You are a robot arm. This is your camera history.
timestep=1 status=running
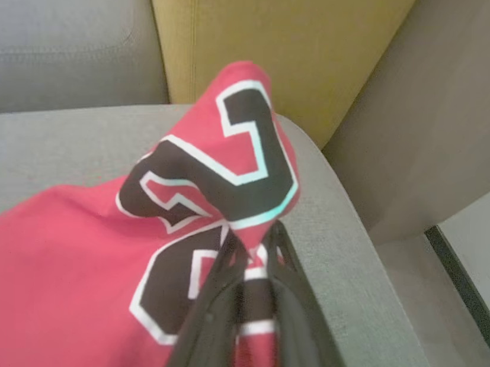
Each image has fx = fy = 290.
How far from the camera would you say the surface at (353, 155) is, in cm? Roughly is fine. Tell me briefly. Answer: Looks like 58 cm.
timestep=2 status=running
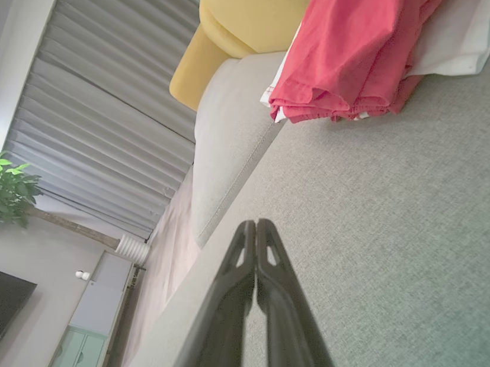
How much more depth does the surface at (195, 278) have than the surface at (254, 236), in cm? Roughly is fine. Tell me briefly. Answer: By about 35 cm.
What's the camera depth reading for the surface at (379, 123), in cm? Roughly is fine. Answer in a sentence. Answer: It's 23 cm away.
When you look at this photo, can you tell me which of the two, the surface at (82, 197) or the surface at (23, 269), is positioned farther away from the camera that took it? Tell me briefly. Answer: The surface at (82, 197), by depth.
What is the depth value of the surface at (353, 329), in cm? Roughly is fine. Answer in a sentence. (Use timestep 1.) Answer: I'd say 21 cm.
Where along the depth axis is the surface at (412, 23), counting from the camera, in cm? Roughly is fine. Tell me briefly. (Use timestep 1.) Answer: Around 42 cm.
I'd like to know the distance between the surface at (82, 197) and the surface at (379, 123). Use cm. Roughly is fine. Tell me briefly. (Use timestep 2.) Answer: 453 cm
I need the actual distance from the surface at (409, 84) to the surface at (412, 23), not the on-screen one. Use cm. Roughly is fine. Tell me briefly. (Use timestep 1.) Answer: Estimated: 8 cm.
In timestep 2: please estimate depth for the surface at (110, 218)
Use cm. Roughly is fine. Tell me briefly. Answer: About 426 cm.
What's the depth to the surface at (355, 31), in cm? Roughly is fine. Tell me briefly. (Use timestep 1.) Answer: Close to 37 cm.
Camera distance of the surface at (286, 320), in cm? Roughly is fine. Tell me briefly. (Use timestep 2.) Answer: Around 6 cm.
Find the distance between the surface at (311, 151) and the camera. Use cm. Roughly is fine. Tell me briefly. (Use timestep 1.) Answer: 34 cm from the camera.
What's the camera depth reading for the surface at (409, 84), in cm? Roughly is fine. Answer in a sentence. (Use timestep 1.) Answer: The camera is 44 cm from the surface at (409, 84).
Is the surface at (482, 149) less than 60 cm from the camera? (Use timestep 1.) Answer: Yes
